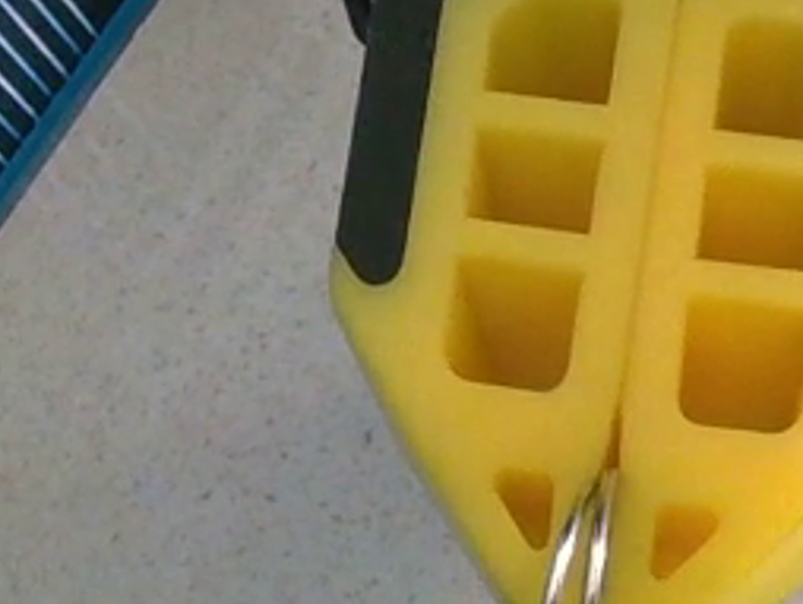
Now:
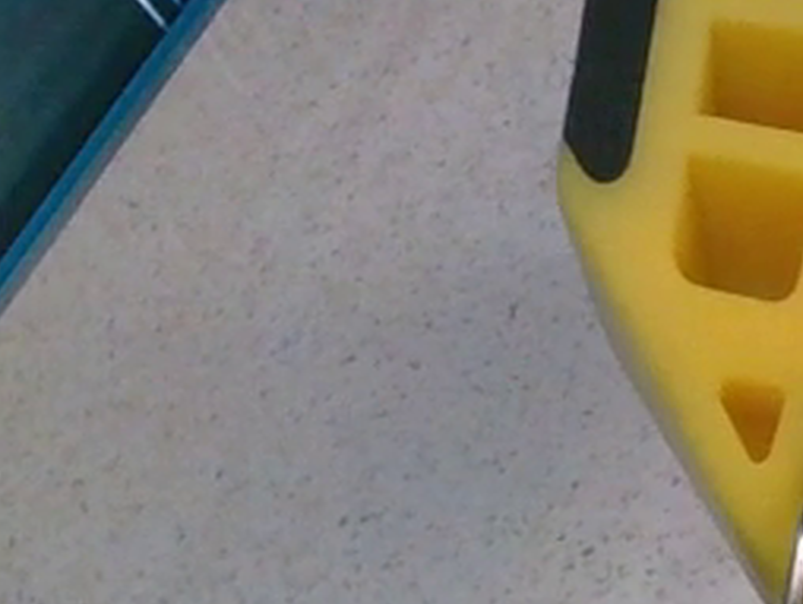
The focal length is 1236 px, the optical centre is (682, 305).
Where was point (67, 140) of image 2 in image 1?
out of view
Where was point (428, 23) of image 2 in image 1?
[274, 149]
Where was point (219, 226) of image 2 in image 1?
[65, 365]
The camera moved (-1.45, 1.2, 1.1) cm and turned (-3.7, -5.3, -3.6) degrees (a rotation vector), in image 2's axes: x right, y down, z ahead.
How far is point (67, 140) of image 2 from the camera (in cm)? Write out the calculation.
In image 1: out of view, so can't triangulate
Depth: about 68.6 cm
